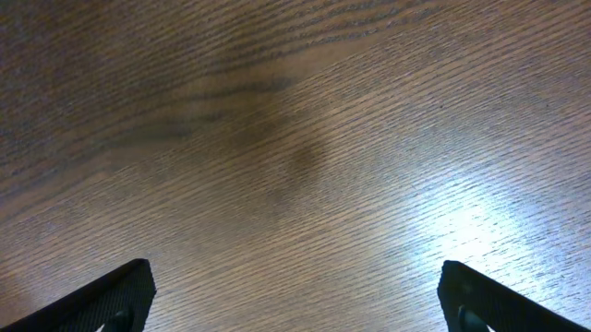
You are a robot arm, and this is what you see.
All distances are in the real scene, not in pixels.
Between the spot at (213,206) and the spot at (189,104), the distance is 0.05 meters.
The distance from the spot at (73,185) to the spot at (49,252) is 0.04 meters.
A string stretched from the spot at (217,260) to the spot at (93,202) would measure 0.07 meters.
